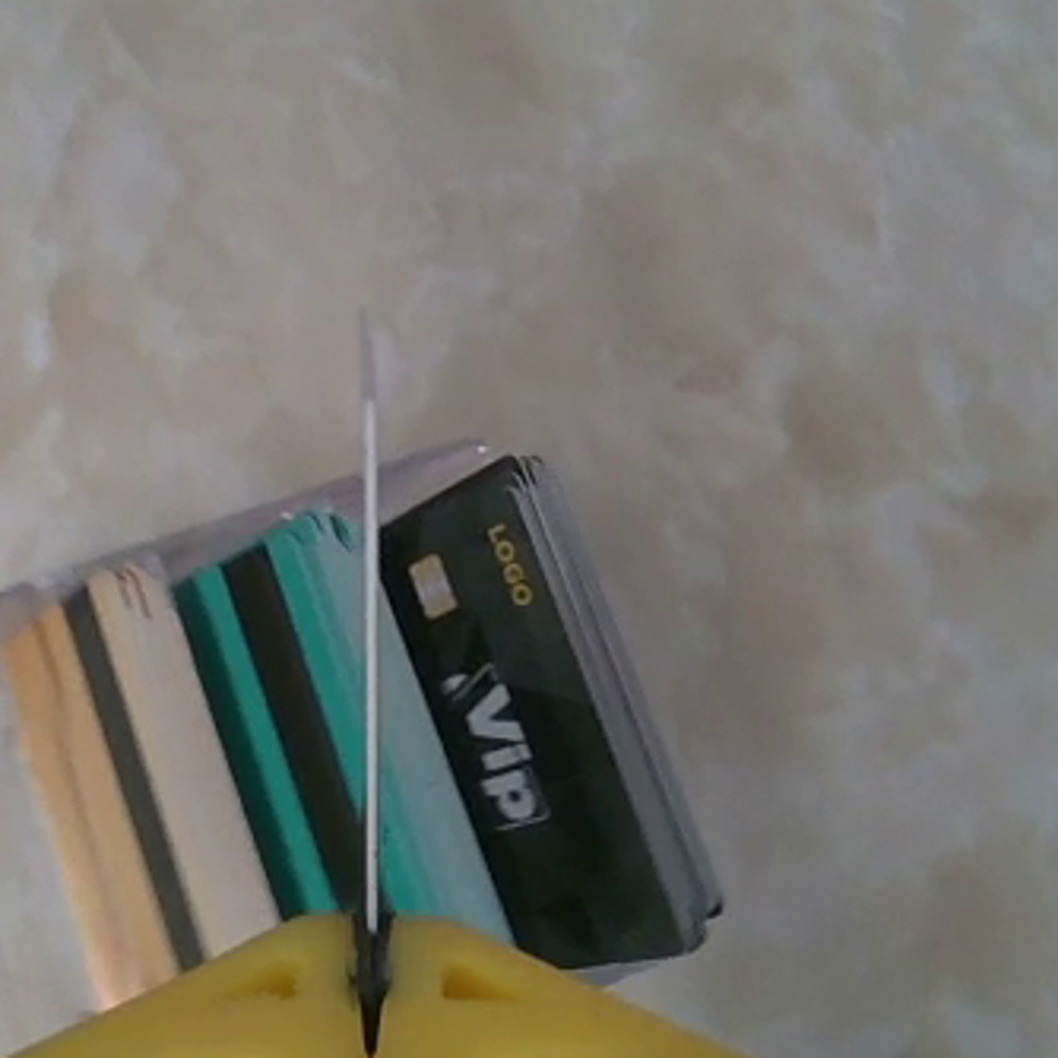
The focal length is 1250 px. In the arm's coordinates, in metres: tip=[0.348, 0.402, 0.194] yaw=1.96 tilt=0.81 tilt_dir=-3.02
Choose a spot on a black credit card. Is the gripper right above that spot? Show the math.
Black credit card: pixel (568, 853)
Where the gripper would land: (162, 955)
Gap right in the picture ≈ 0.070 m
Gap up in the picture ≈ 0.017 m
Picture right, in the arm's axes = (cos(yaw), sin(yaw)) = (cos(1.96), sin(1.96)) = (-0.379, 0.925)
Picture up, in the arm's axes = (-sin(yaw), cos(yaw)) = (-0.925, -0.379)
Move = gap right × picture right + gap up × picture up = 0.070 × (-0.379, 0.925) + 0.017 × (-0.925, -0.379) = (-0.042, 0.058) m
Target = tip + move = (0.348, 0.402) + (-0.042, 0.058) = (0.306, 0.460) m
Length of the move = √((-0.042)² + 0.058²) = 0.072 m
Lined up (within 0.02 m)? 0.072 ≥ 0.02, so no
